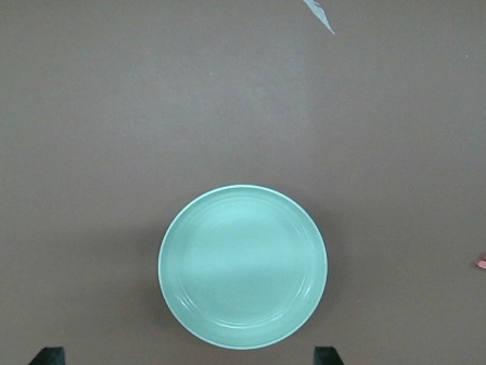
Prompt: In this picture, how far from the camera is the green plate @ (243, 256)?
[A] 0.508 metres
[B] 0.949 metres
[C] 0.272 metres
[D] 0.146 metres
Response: A

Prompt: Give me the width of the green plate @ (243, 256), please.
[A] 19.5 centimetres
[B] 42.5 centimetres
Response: A

